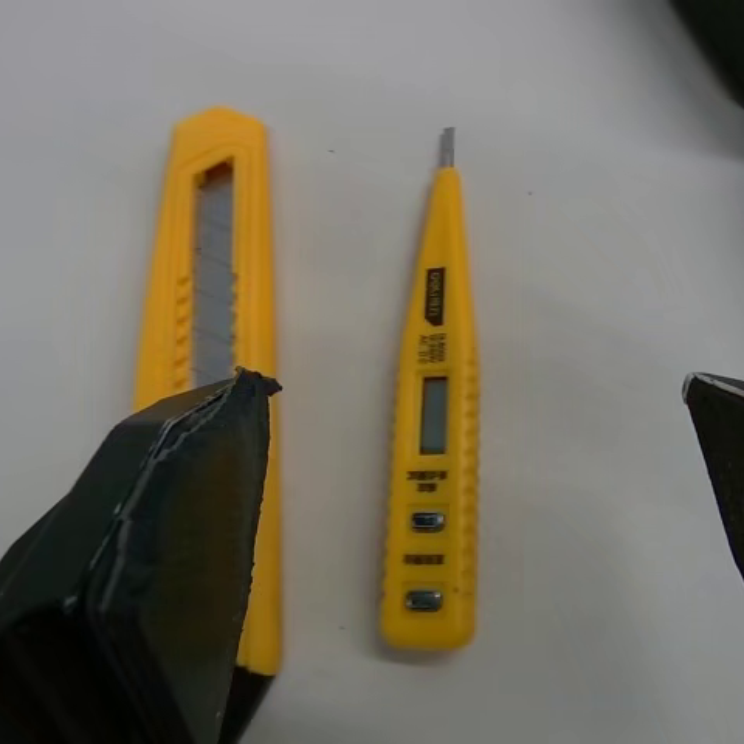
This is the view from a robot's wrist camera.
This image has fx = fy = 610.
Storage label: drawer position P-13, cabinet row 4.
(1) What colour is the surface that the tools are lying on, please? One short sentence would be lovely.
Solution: The surface is a pale greyish white.
(2) Do you know how wide the tester pen at pixel x=437, y=406 is, in centimeters? Digits only.
Solution: 1.8
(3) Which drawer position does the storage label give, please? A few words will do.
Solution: Drawer position P-13.
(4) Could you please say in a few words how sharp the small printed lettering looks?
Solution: Blurry and hard to read.
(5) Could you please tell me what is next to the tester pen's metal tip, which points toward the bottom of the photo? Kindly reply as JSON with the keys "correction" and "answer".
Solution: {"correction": "The metal tip points toward the top of the photo, not the bottom.", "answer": "Mostly bare surface, with the upper part of the utility knife off to the left."}
